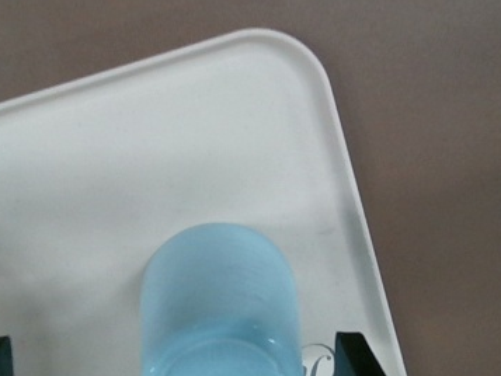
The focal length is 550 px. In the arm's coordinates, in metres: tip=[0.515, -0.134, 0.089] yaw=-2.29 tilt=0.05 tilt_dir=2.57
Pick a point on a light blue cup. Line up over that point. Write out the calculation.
Light blue cup: pixel (221, 361)
Spot straight below the gripper: (177, 333)
Offset right in the picture ≈ 0.013 m
Offset up in the picture ≈ -0.007 m
Picture right, in the arm's axes = (cos(yaw), sin(yaw)) = (cos(-2.29), sin(-2.29)) = (-0.659, -0.752)
Picture up, in the arm's axes = (-sin(yaw), cos(yaw)) = (0.752, -0.659)
Move = offset right × picture right + offset up × picture up = 0.013 × (-0.659, -0.752) + (-0.007) × (0.752, -0.659) = (-0.014, -0.005) m
New position = tip + move = (0.515, -0.134) + (-0.014, -0.005) = (0.501, -0.139) m
Length of the move = √((-0.014)² + (-0.005)²) = 0.015 m
Already lined up (within 0.02 m)? 0.015 < 0.02, so yes
